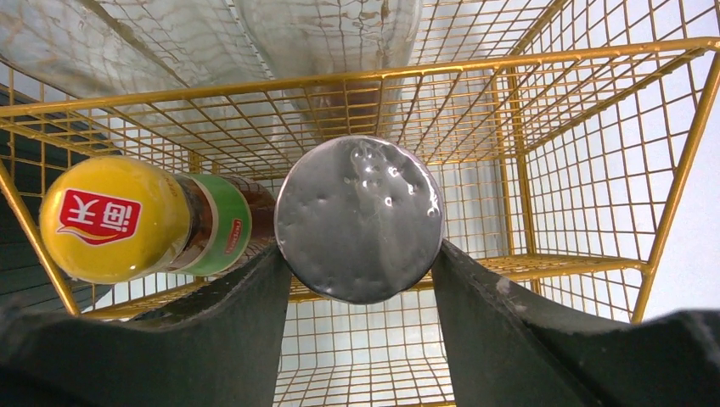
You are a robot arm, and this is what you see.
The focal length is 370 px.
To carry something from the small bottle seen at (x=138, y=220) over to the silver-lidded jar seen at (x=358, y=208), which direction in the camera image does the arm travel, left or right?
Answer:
right
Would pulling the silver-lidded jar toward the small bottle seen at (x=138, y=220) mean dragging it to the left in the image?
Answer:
yes
